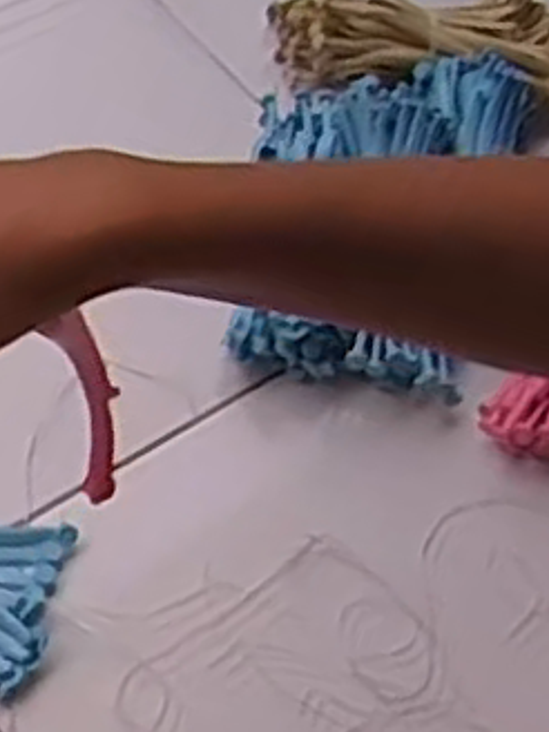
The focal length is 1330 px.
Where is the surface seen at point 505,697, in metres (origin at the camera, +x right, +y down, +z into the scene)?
(0.122, 0.177, 0.740)

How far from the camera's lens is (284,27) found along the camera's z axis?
3.147ft

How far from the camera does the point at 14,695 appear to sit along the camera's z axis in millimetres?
700

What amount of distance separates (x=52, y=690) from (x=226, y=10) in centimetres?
82.1

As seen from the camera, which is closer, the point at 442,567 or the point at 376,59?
the point at 442,567

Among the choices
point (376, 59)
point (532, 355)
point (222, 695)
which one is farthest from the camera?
point (376, 59)

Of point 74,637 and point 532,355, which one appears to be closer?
point 532,355

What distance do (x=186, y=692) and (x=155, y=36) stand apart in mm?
486

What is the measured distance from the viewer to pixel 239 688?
2.370 feet

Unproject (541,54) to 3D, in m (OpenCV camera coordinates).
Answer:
(0.183, -0.216, 0.930)

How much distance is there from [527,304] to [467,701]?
1.401 feet

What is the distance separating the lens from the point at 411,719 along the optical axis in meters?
0.728

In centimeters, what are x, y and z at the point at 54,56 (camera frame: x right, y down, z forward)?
(-16.0, -22.5, 94.7)

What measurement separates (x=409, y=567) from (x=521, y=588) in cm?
6.4

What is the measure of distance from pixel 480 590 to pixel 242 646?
14.2cm

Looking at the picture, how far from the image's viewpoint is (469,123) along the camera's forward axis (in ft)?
2.949

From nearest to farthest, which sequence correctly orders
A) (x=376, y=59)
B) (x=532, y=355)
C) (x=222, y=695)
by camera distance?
(x=532, y=355) < (x=222, y=695) < (x=376, y=59)

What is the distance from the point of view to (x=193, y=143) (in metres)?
1.000

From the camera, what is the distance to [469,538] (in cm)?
78.9

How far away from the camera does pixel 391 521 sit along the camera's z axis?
0.788 m

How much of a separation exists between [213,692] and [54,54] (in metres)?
0.478

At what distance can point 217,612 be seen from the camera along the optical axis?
0.744 meters
